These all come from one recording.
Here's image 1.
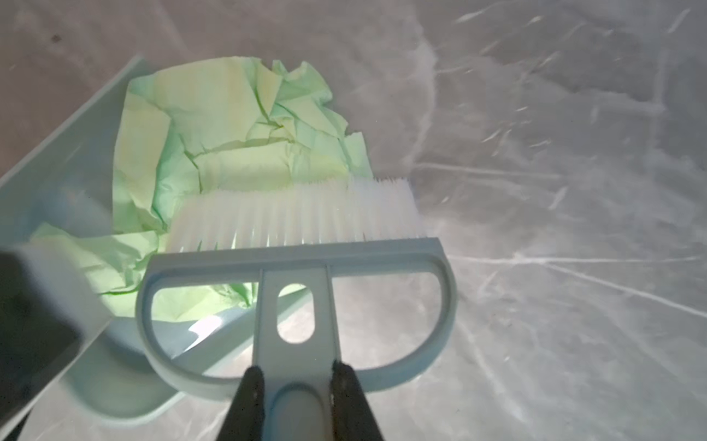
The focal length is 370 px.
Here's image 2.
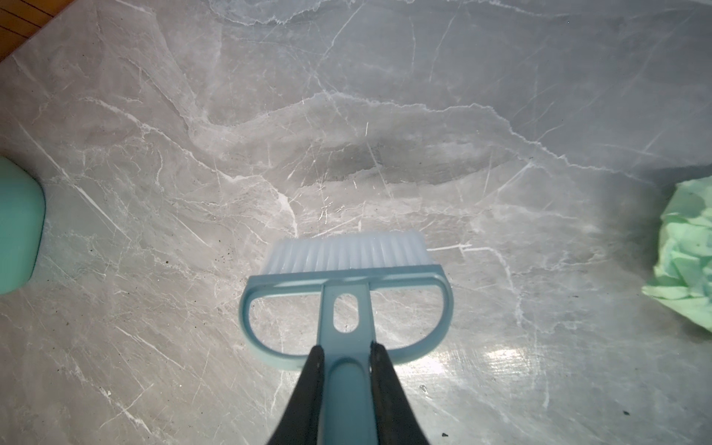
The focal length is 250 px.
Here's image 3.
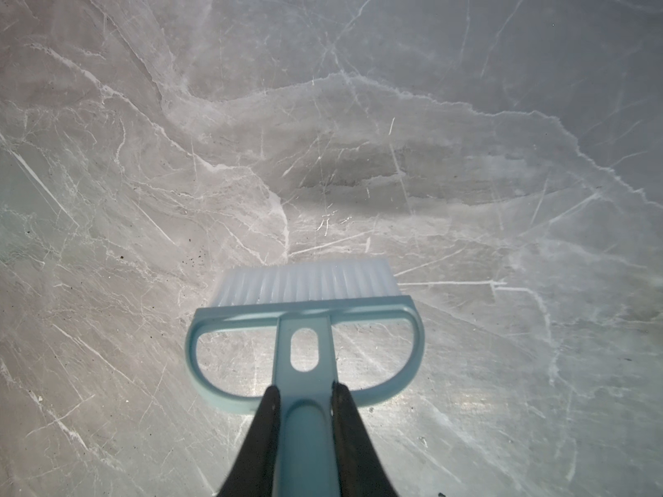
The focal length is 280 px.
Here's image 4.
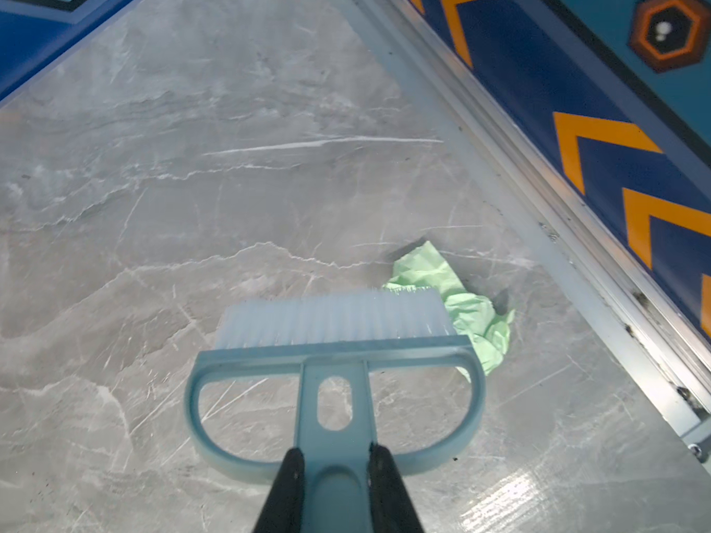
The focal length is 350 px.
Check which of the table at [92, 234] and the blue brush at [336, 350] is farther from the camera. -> table
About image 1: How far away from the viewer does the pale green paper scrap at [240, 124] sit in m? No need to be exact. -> 0.16
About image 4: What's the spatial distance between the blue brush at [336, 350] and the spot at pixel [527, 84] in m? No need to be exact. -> 0.32
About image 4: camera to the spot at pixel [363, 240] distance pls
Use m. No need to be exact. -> 0.31
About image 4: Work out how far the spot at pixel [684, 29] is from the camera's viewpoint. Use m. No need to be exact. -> 0.20
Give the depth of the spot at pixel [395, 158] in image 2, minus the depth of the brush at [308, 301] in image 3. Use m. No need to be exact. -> 0.10
